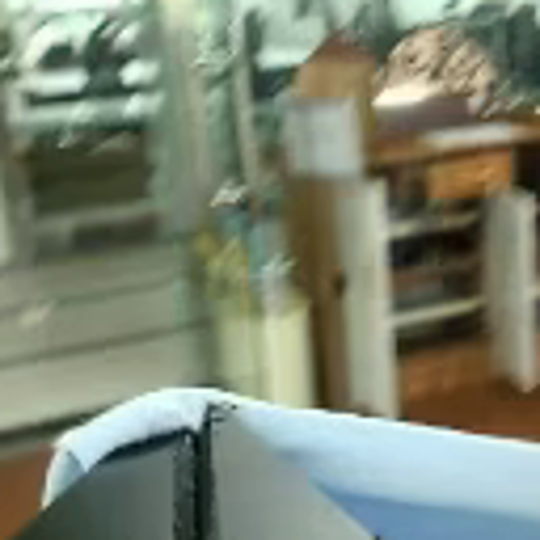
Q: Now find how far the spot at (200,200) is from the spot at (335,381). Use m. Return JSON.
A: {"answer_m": 0.65}
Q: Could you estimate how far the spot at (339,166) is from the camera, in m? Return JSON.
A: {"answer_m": 2.65}
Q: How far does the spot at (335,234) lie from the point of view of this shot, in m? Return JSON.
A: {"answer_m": 2.70}
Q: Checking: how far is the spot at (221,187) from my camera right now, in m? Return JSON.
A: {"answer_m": 2.92}
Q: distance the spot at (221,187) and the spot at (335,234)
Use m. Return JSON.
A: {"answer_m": 0.41}
